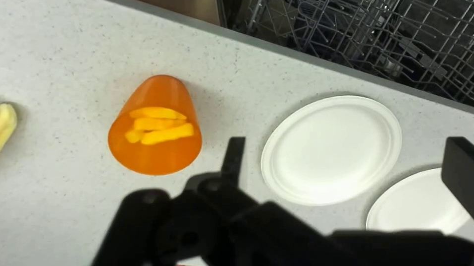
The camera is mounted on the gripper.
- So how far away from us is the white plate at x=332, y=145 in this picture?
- ~46.2cm
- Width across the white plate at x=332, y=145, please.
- ~18.2cm
